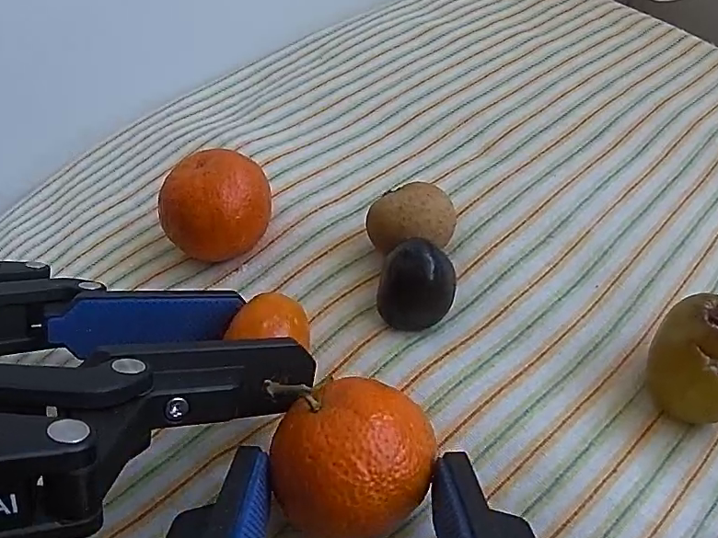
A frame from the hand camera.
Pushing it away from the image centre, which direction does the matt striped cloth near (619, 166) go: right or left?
Right.
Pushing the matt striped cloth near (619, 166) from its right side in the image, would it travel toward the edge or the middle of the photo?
The middle.
